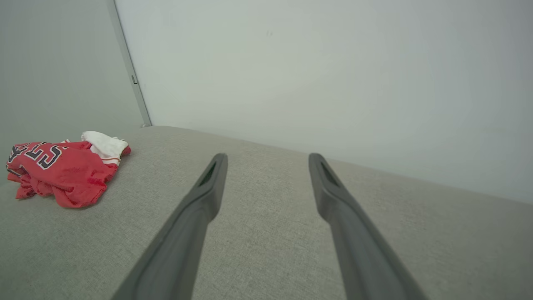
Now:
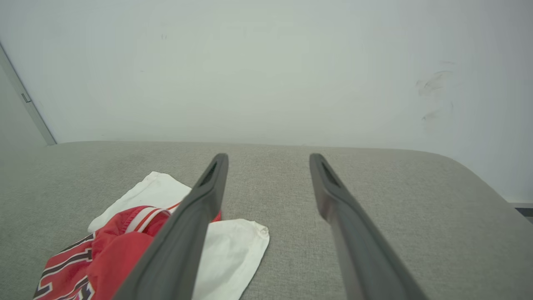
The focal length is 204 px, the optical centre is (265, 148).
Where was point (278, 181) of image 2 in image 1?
[401, 227]
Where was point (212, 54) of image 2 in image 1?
[317, 56]
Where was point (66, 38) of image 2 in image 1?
[177, 30]
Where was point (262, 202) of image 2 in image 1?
hidden
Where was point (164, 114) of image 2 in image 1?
[251, 113]
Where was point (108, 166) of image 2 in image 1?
[202, 160]
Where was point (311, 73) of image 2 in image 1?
[439, 89]
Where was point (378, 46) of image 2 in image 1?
out of view
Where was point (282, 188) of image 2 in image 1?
[410, 239]
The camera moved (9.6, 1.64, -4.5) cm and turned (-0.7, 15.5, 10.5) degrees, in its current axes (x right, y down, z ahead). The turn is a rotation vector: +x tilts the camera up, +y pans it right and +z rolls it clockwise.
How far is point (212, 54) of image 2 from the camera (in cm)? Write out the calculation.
Same point in image 1: (317, 56)
Lens distortion: small
With the camera's turn undone = (317, 56) rotated by (0.7, -15.5, -10.5) degrees = (244, 52)
Parallax in x = 244 − 212 = 32 px
Pixels from centre = 244 − 265 = -21 px
Depth = (focal length × move right − pixels from centre × move ahead) ÷ parallax = (204 × 9.6 − (-21) × (-4.5)) ÷ 32 = (1958.4 − 94.5) ÷ 32 = 1863.9 ÷ 32 = 58.2 cm
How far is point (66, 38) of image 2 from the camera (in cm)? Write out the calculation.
Same point in image 1: (177, 30)
Lens distortion: too large to triangulate
Estimated depth ≈ 61.1 cm
